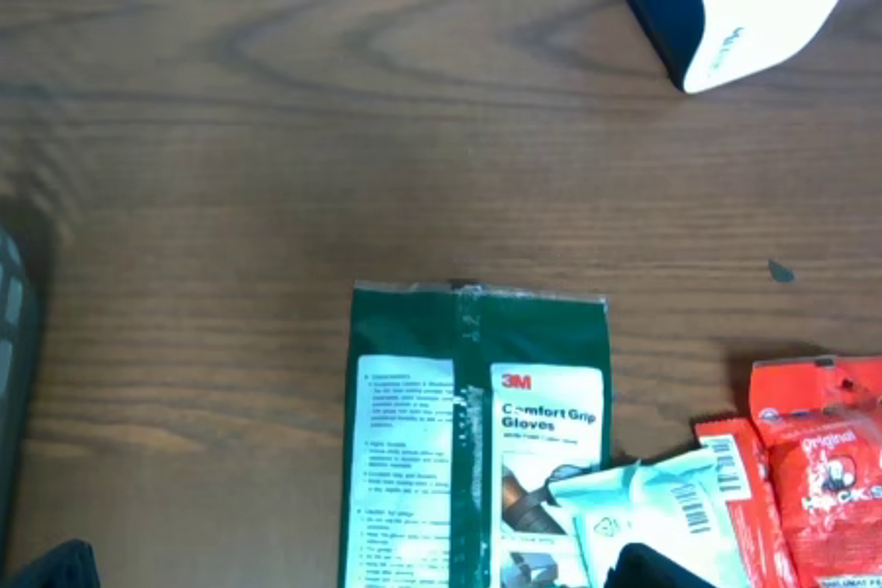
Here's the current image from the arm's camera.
Were the orange pack @ <863, 422> and the green packet @ <481, 391> swapped, would the camera then see the green packet @ <481, 391> to the left or right of the orange pack @ <863, 422>?
right
In standard image pixel coordinates, would the check x(the orange pack @ <863, 422>) > x(the green packet @ <481, 391>) pass?
yes
